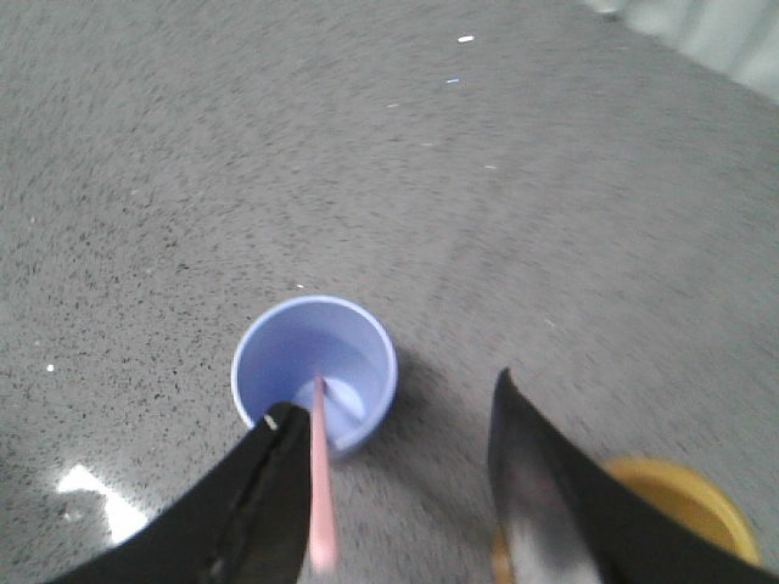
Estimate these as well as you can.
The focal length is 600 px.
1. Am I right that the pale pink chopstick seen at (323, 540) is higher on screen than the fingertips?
no
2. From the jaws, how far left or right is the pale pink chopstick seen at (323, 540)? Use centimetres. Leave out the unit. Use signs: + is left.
2
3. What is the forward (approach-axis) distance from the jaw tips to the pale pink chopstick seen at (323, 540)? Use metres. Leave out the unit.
0.04
